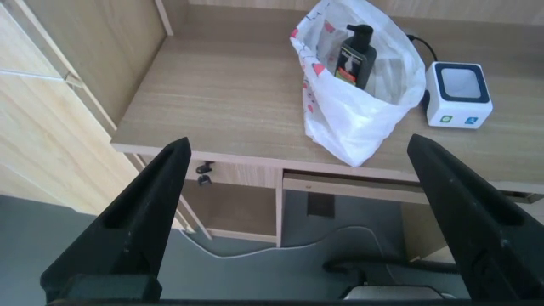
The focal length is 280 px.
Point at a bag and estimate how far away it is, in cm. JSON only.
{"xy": [352, 115], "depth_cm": 42.8}
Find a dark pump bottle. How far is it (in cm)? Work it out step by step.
Pixel: (358, 52)
Edges: (340, 50), (374, 59)
Apparent span = √((374 − 340)² + (59 − 50)²) = 35 px
Real span ≈ 6.4 cm
Distance = focal length × real span ÷ apparent span = 280 × 6.4 ÷ 35 = 51.2 cm
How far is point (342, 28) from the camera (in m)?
0.62
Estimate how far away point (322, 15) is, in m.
0.57
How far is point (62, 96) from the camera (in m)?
0.49
